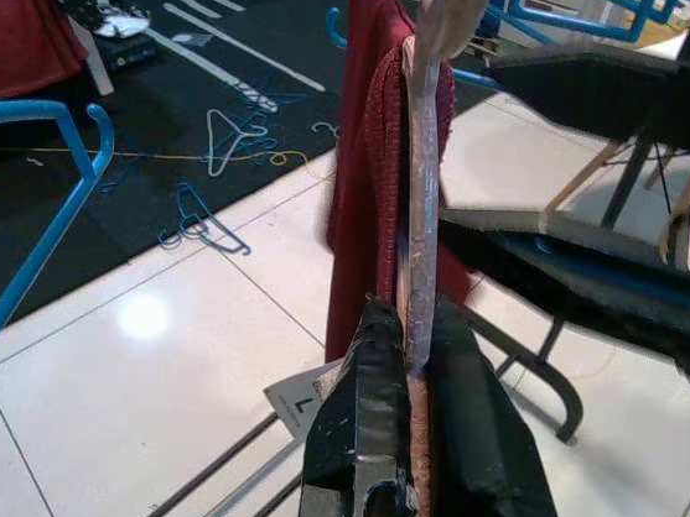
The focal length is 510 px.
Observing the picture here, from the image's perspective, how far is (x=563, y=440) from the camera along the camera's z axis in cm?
82.3

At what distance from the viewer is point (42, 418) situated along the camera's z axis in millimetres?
860

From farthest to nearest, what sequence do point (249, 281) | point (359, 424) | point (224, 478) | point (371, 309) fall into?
point (249, 281)
point (224, 478)
point (371, 309)
point (359, 424)

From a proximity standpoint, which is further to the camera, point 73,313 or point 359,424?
point 73,313

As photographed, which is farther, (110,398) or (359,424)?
(110,398)

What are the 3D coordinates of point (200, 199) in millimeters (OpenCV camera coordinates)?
(-346, -141, 1204)

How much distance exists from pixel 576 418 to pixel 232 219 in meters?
0.817

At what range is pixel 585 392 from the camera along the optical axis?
0.877m

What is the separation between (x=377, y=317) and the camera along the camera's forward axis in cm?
8.0

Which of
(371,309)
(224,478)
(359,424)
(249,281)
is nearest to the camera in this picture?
(359,424)

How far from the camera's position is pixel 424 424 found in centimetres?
7.2

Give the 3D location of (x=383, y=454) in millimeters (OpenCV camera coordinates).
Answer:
(5, 24, 60)

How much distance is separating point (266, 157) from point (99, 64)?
23.03 inches

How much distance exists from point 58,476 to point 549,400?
32.58 inches

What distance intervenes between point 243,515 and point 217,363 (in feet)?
0.899

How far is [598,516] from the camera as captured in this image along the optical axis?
2.412 feet

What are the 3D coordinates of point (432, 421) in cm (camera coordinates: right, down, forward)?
(1.2, 2.3, 7.0)

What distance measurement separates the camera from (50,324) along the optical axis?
98.3 cm

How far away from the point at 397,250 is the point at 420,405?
31 mm

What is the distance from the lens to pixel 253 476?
2.547ft

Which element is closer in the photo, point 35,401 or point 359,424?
point 359,424

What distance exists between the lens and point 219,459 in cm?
68.7

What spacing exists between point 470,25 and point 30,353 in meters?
1.091
